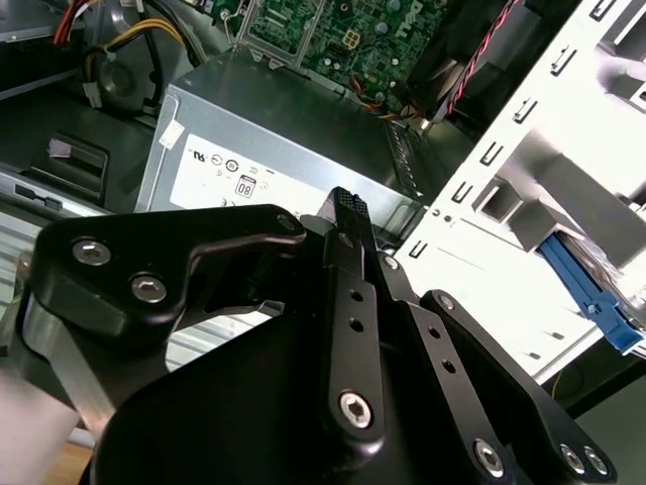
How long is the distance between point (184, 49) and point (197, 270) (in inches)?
11.27

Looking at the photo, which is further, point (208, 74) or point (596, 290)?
point (596, 290)

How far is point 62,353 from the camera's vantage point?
70mm

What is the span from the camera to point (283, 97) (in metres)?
0.247

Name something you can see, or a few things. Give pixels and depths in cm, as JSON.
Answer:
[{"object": "blue rail strip", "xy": [591, 293], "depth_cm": 29.4}]

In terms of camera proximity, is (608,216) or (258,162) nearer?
(258,162)

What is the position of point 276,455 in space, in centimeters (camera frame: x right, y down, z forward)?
(-0.7, 3.3, 6.0)

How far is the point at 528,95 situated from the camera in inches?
6.55

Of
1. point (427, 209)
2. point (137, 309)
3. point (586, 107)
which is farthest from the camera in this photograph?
point (586, 107)

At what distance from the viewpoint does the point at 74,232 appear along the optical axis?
7.5 cm

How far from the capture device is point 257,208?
0.114m

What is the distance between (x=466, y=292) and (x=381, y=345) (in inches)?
15.08

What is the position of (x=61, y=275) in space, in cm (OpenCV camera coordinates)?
(-4.4, 0.6, 6.6)

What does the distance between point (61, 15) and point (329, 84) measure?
0.203 m

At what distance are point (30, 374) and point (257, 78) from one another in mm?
220

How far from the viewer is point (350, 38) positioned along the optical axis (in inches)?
11.27

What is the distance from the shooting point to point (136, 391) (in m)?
0.061

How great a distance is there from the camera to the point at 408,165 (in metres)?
0.257
